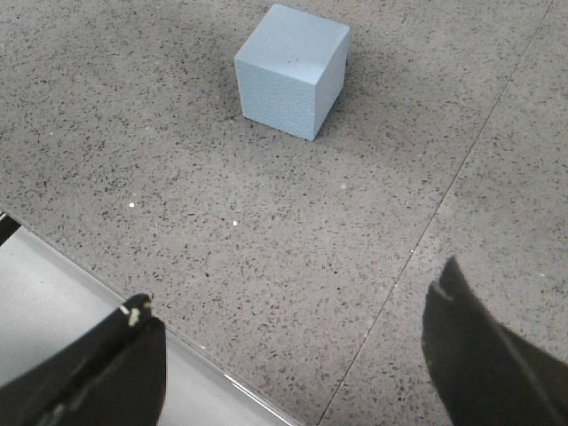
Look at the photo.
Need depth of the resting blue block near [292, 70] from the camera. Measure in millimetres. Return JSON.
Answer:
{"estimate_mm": 280}
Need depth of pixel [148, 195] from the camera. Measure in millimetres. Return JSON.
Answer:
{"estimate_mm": 307}
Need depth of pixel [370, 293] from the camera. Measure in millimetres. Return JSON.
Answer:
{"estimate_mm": 269}
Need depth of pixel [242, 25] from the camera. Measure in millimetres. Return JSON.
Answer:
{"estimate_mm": 391}
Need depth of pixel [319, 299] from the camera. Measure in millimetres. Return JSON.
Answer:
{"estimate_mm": 268}
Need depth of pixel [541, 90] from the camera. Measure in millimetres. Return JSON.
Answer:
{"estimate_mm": 347}
